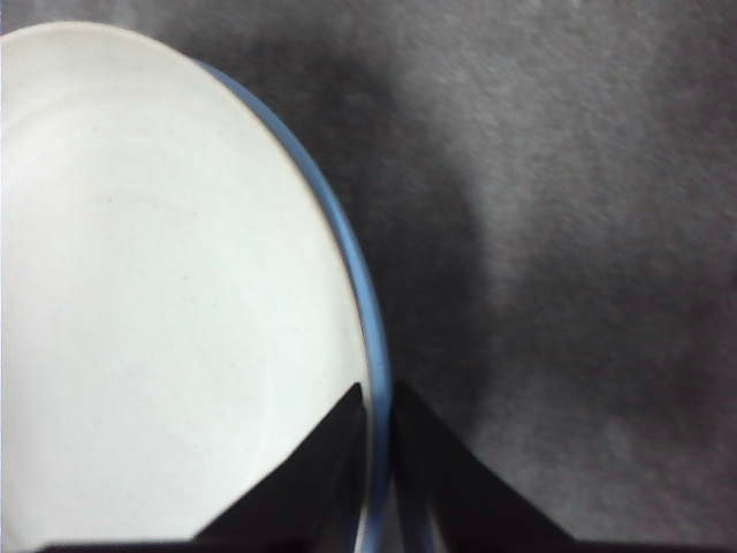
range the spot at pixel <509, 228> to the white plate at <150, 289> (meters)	0.106
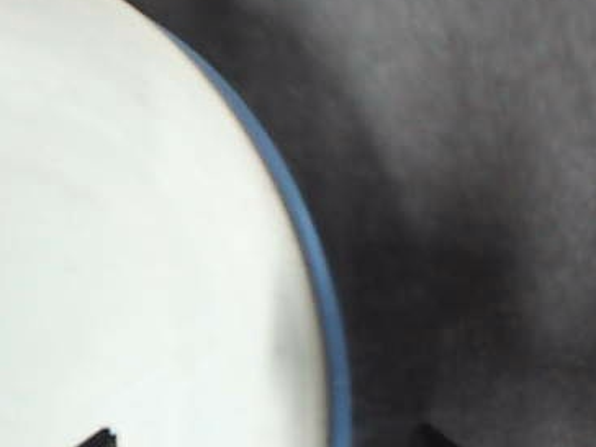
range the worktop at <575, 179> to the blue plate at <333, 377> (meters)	0.061
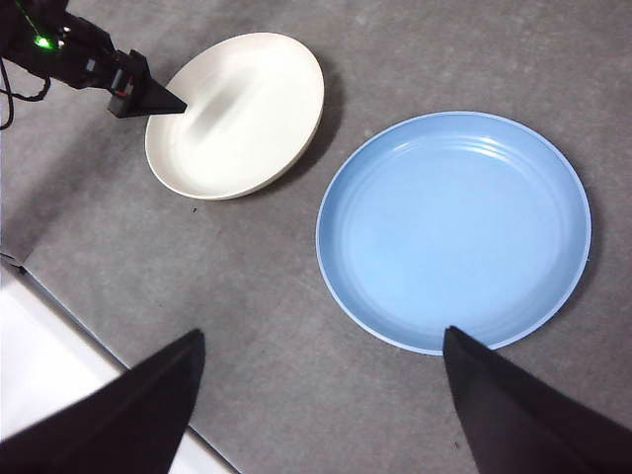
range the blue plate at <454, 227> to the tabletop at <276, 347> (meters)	0.175
